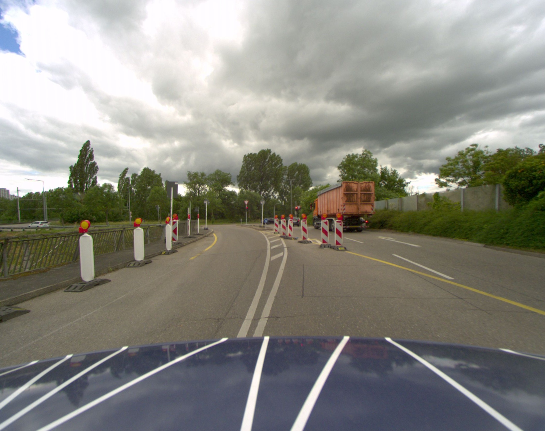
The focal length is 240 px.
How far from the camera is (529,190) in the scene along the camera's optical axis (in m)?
8.99

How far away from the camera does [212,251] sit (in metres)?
11.1

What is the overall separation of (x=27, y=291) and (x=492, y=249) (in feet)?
46.8

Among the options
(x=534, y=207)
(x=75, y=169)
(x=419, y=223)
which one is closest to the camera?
(x=534, y=207)

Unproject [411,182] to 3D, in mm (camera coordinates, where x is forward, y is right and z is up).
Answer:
(46689, 26857, 6355)

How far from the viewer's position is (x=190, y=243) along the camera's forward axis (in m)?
13.6

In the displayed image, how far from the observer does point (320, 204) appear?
899 inches

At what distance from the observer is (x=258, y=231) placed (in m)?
23.0

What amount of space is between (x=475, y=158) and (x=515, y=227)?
6537 millimetres

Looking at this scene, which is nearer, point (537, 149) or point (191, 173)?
point (537, 149)

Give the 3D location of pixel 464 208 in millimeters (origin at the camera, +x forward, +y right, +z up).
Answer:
(12993, 10293, 388)

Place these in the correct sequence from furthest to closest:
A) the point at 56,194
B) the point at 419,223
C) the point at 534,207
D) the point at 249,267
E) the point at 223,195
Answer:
the point at 223,195, the point at 56,194, the point at 419,223, the point at 534,207, the point at 249,267

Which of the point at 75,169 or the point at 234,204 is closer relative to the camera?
the point at 234,204

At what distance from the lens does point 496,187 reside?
1136 centimetres

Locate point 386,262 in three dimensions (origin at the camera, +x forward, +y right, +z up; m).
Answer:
(8.20, 3.88, -1.62)

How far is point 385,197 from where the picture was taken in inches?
1681

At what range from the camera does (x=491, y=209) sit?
11373 millimetres

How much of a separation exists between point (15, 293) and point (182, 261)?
14.4ft

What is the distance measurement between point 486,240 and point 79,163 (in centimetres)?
10239

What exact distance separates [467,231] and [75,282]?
47.1 feet

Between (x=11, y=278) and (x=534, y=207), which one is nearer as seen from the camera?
(x=534, y=207)

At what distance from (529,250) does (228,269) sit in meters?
9.71

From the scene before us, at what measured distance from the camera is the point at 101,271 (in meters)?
6.80
